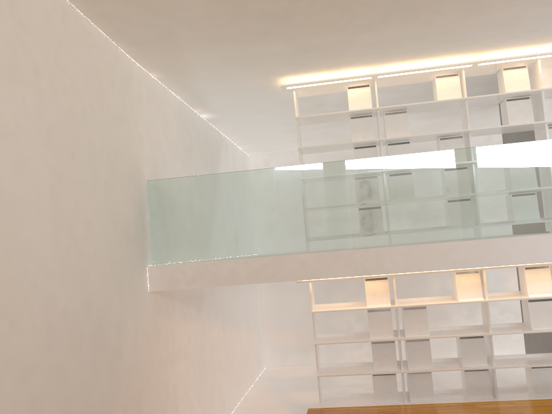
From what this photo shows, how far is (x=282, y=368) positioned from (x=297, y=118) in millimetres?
5450

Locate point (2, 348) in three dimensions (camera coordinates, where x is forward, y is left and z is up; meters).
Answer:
(2.80, 1.39, -0.72)

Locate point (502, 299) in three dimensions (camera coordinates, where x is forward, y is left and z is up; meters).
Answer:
(5.47, -2.24, -0.92)

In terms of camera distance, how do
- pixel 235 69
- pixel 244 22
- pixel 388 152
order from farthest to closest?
pixel 388 152
pixel 235 69
pixel 244 22

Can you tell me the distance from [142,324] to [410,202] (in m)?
2.46

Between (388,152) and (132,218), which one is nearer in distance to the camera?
(132,218)

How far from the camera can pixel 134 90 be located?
4918 millimetres

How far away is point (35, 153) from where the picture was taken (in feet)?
10.7

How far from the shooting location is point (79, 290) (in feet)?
11.9

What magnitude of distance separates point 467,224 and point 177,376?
3.04m

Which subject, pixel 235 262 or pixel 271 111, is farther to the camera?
pixel 271 111

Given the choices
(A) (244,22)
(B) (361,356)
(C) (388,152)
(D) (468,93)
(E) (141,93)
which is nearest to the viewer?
(A) (244,22)

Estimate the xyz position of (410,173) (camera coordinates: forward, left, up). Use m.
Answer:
(4.66, -1.13, 0.29)

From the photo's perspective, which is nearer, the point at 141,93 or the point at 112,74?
the point at 112,74

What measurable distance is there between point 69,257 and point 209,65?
2.49 metres

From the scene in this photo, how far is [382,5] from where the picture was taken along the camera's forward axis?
432cm

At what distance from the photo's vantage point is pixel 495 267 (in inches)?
213

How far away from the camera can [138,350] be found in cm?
446

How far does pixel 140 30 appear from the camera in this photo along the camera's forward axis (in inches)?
174

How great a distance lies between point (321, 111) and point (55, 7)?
4248 mm

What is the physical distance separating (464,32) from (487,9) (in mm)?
453

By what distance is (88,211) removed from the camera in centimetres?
385

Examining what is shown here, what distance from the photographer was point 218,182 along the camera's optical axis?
16.1 ft
